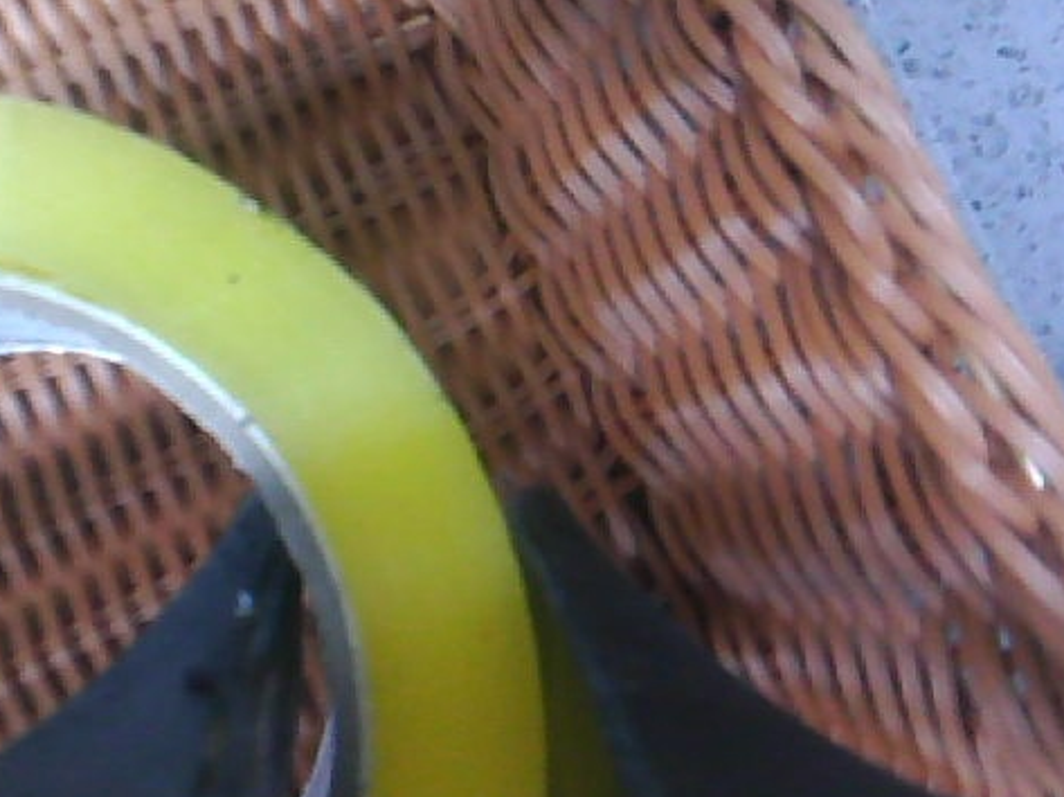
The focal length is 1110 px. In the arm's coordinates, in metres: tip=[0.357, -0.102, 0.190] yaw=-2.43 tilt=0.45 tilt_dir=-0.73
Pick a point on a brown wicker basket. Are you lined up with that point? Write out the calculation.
Brown wicker basket: at (545, 64)
Going straight down, the gripper lands at: (395, 626)
Offset right in the image ~ 0.019 m
Offset up in the image ~ 0.075 m
Image right, in the arm's axes = (cos(yaw), sin(yaw)) = (cos(-2.43), sin(-2.43)) = (-0.757, -0.653)
Image up, in the arm's axes = (-sin(yaw), cos(yaw)) = (0.653, -0.757)
Move = offset right * image right + offset up * image up = 0.019 * (-0.757, -0.653) + 0.075 * (0.653, -0.757) = (0.035, -0.069) m
Target = tip + move = (0.357, -0.102) + (0.035, -0.069) = (0.392, -0.171) m
Length of the move = sqrt(0.035**2 + (-0.069)**2) = 0.077 m
Lined up (within 0.02 m)? 0.077 >= 0.02, so no
